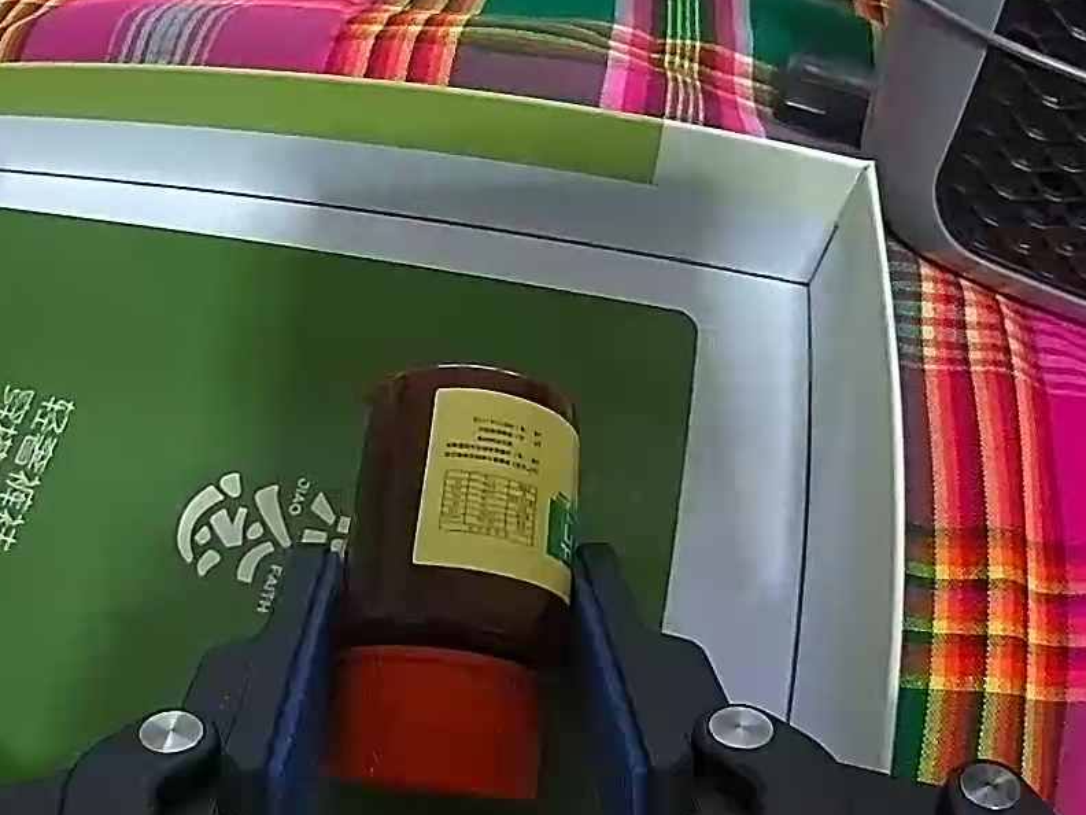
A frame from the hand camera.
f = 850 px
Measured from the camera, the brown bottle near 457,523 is 10.1cm away.
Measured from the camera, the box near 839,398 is 12.6cm away.
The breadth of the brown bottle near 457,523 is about 2.8cm.
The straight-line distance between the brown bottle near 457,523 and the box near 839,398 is 6.9cm.
